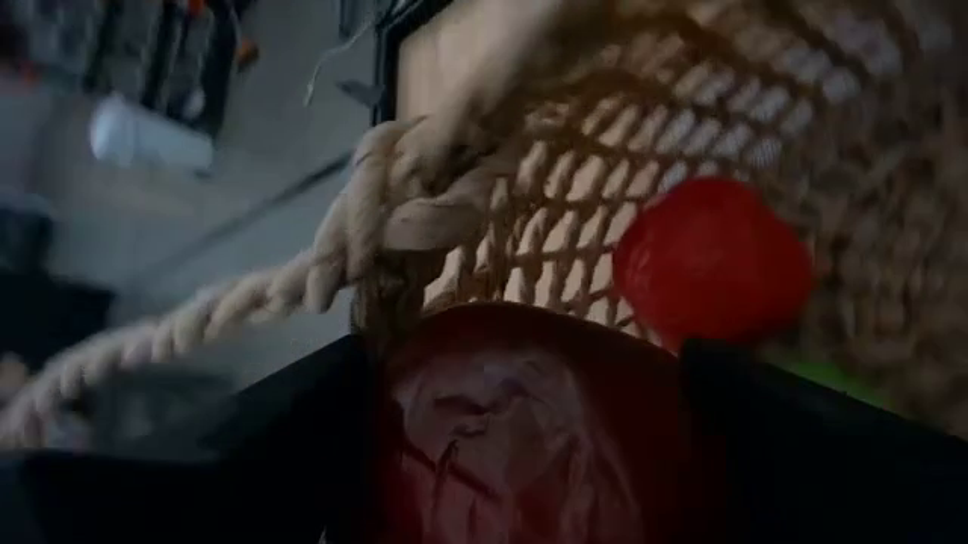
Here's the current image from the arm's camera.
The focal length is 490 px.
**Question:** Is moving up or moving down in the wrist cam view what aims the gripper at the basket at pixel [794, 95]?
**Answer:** Up.

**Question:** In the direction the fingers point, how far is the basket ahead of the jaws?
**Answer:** 15.5 centimetres ahead.

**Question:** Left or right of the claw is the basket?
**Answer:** Hmm, right.

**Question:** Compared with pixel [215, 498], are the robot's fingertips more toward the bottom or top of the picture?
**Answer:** The robot's fingertips are nearer the top of the picture than pixel [215, 498].

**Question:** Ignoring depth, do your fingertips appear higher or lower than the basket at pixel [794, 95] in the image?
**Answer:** In the image, the fingertips appear lower than the basket at pixel [794, 95].

